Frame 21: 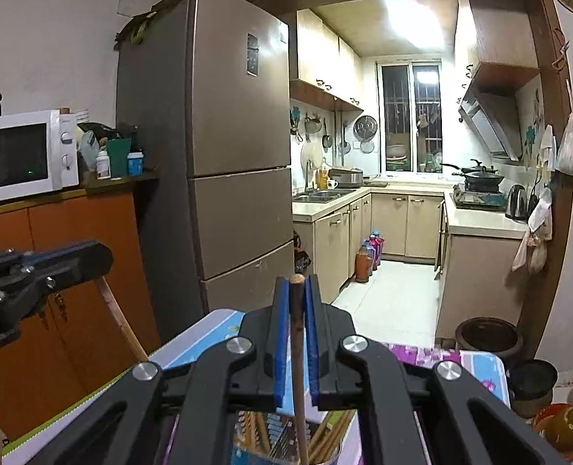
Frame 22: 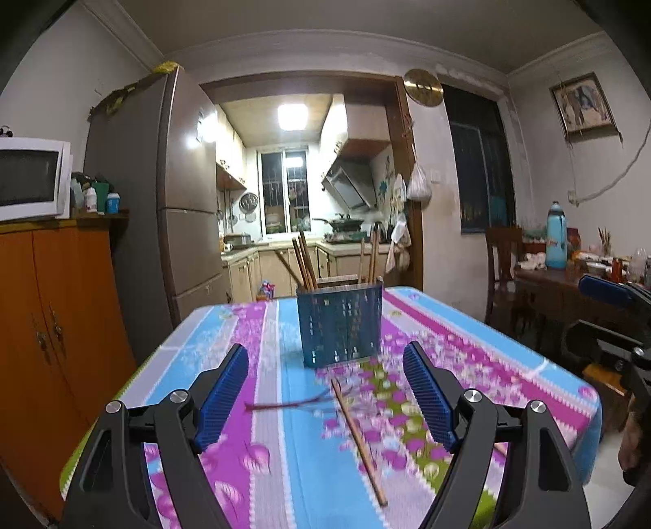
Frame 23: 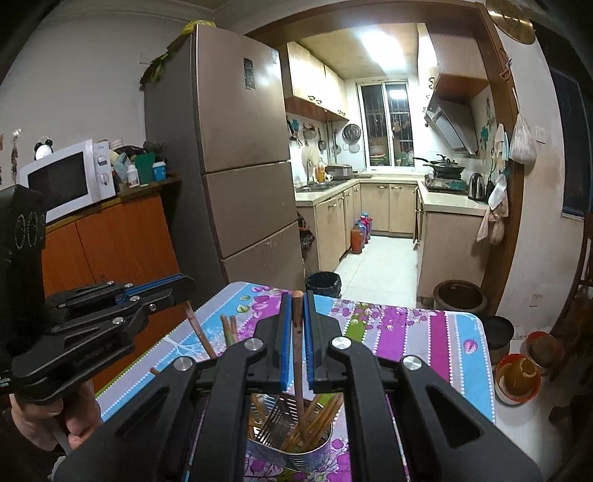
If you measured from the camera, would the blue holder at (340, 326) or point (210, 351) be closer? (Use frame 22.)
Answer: blue holder at (340, 326)
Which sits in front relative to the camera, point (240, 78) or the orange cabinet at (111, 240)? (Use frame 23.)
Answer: orange cabinet at (111, 240)
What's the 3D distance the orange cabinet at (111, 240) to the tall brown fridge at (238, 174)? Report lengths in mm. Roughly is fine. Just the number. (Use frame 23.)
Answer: 585
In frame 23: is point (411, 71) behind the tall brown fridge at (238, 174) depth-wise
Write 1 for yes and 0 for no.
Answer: 1
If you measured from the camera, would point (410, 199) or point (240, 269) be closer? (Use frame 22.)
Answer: point (410, 199)
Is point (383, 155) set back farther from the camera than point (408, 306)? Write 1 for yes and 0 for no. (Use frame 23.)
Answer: 1
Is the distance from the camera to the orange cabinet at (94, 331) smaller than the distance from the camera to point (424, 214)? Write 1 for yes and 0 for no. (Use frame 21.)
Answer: 1
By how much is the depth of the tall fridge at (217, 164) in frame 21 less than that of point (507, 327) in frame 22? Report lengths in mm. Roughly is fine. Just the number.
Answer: 559
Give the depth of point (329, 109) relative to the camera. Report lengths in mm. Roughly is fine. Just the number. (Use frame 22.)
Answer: 2229
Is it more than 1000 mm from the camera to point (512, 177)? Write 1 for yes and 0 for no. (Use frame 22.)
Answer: 1
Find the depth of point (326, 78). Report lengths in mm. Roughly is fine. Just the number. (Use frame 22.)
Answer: 1353
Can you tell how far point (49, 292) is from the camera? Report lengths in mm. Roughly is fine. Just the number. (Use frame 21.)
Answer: 107
